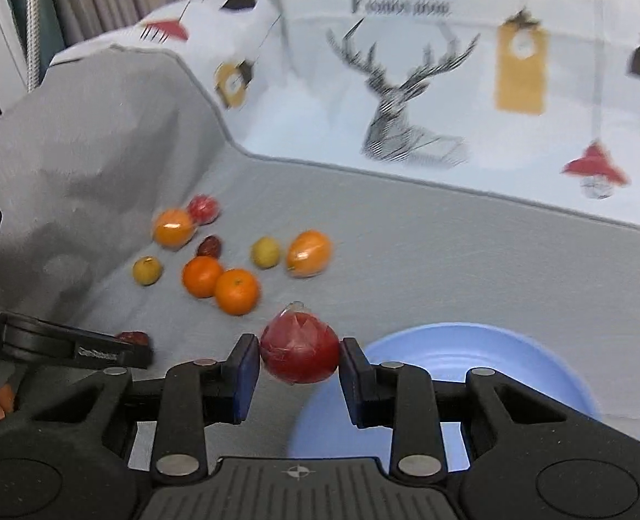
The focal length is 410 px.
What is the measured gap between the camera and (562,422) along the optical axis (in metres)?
0.064

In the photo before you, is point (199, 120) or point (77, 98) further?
point (199, 120)

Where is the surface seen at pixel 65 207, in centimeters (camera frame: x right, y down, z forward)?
(-22.1, -4.5, 30.7)

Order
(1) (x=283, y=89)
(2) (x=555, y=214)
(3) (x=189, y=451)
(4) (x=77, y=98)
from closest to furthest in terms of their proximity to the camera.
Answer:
(3) (x=189, y=451)
(4) (x=77, y=98)
(2) (x=555, y=214)
(1) (x=283, y=89)

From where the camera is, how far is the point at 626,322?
10.59 inches

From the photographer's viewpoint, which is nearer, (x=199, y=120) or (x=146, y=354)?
(x=146, y=354)

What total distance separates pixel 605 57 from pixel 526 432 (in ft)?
1.627

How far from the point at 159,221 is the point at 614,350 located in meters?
0.428

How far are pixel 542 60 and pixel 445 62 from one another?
12.3 centimetres

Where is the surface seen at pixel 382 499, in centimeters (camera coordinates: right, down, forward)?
(0.9, 3.4, 5.2)

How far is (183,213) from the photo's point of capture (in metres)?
0.397

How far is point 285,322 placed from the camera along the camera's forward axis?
0.143 meters

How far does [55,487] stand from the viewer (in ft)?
0.147

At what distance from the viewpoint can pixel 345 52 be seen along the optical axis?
1.633 ft

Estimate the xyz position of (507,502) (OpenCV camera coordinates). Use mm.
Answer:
(27, 35, 47)

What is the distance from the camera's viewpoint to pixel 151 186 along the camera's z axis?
1.302 feet

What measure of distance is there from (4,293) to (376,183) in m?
0.375

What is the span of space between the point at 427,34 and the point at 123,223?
42.0 cm

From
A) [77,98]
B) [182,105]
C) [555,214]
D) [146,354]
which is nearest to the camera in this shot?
[146,354]

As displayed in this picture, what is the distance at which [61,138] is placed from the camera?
0.302 m

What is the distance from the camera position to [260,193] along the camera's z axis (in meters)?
0.444

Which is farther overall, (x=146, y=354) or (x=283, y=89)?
(x=283, y=89)

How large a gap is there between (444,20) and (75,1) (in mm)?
711
